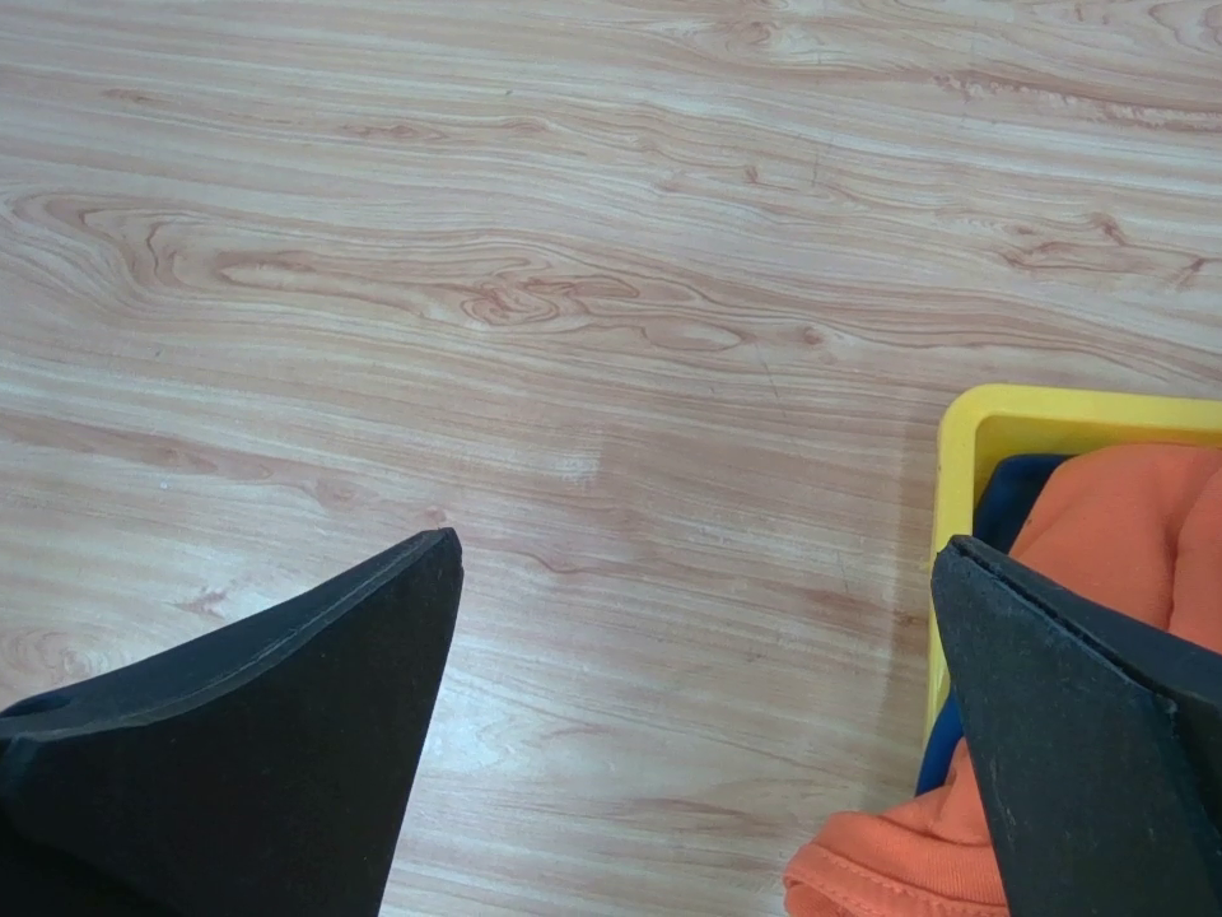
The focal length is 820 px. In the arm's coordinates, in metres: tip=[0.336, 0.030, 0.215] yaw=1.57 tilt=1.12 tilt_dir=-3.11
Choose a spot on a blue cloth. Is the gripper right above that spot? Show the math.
Blue cloth: at (1020, 475)
Going straight down, the gripper lands at: (731, 610)
Gap right in the picture ≈ 0.108 m
Gap up in the picture ≈ 0.045 m
Picture right, in the arm's axes = (cos(yaw), sin(yaw)) = (cos(1.57), sin(1.57)) = (0.001, 1.000)
Picture up, in the arm's axes = (-sin(yaw), cos(yaw)) = (-1.000, 0.001)
Move = gap right · picture right + gap up · picture up = 0.108 · (0.001, 1.000) + 0.045 · (-1.000, 0.001) = (-0.045, 0.108) m
Goal = tip + move = (0.336, 0.030) + (-0.045, 0.108) = (0.291, 0.138) m
Distance to move = √((-0.045)² + 0.108²) = 0.117 m
Lined up (within 0.02 m)? 0.117 ≥ 0.02, so no
